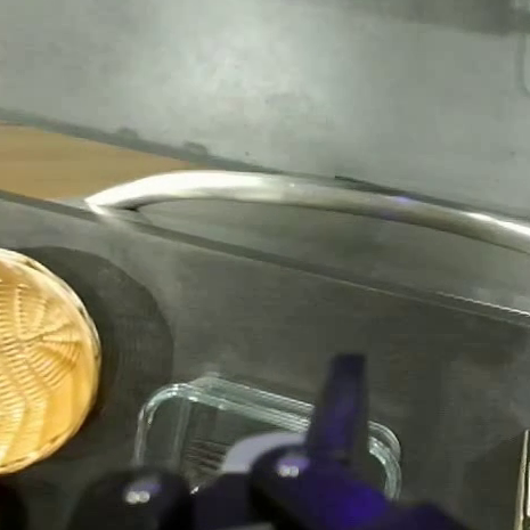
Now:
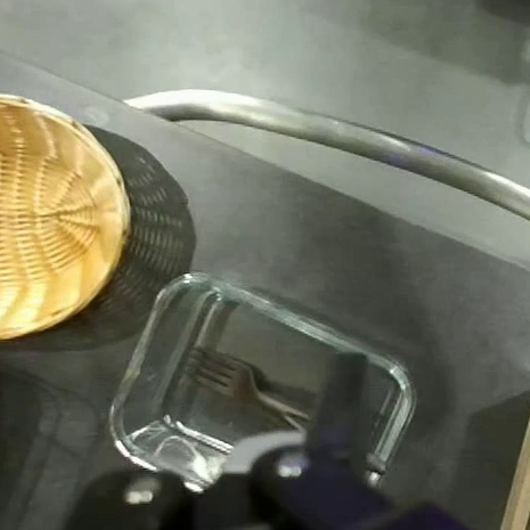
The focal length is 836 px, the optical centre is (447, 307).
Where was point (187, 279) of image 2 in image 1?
[170, 388]
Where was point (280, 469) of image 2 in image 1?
on the gripper
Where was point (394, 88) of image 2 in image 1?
[386, 62]
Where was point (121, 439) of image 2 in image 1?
out of view
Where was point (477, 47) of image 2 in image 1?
[462, 3]
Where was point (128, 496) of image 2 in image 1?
on the gripper
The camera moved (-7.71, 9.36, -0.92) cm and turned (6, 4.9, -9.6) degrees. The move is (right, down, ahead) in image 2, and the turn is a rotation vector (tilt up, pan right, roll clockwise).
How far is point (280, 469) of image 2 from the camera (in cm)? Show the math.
Same point in image 1: it moves with the camera, so can't triangulate
Depth: about 11.3 cm
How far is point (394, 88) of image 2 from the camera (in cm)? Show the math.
Same point in image 1: (386, 62)
Lens distortion: small
With the camera's turn undone = (386, 62) rotated by (-6, -4.9, 9.6) degrees = (350, 140)
Disparity in y = 140 - 88 = 52 px
Pixels from centre = 140 - 307 = -167 px
Depth = (focal length * move down - pixels from centre * move ahead) / disparity = (836 * 9.36 - (-167) * (-0.92)) / 52 = (7824.96 - 153.64) / 52 = 7671.32 / 52 = 147.5 cm
